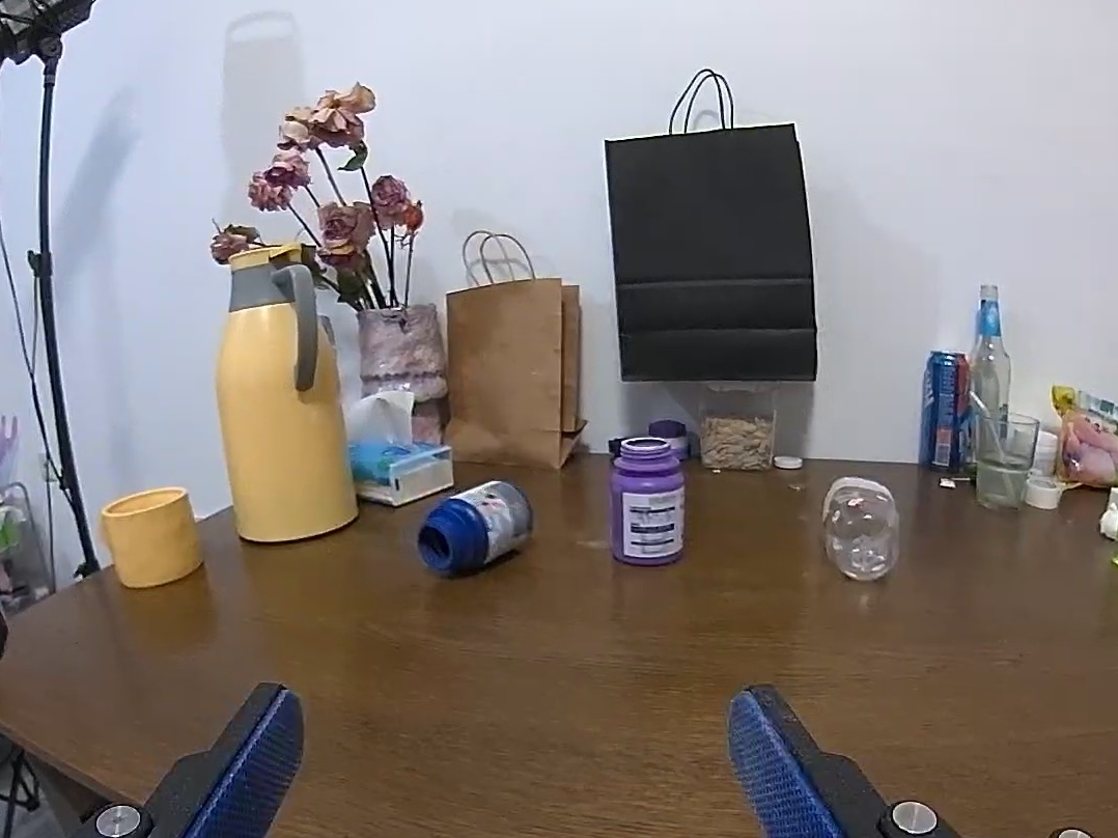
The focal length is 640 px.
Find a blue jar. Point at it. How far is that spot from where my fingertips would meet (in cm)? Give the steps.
Where the fingertips would meet: at (520, 690), depth ~ 12.9 cm
Blue jar: at (482, 524), depth ~ 52.2 cm
Ahead = object depth - fingertip depth = 52.2 - 12.9 = 39.3 cm
Right of the fingertips ~ -2.8 cm
Down from the fingertips ~ -2.9 cm
Distance = sqrt(ahead**2 + right**2 + down**2) = sqrt(39.3**2 + (-2.8)**2 + (-2.9)**2) = 39.5 cm
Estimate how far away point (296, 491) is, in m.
0.63
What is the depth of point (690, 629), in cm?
42.0
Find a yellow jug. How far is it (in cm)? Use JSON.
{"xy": [275, 369], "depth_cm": 58.9}
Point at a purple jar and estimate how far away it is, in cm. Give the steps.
Pixel: (649, 486)
Edge pixels: (647, 437), (647, 564)
Size in the image = 564 - 437 = 127 px
Actual size ~ 10.6 cm
Depth = focal length * actual size / size in the image = 640 * 10.6 / 127 = 53.4 cm
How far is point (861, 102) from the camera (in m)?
0.66
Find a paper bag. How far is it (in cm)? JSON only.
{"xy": [516, 332], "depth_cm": 87.4}
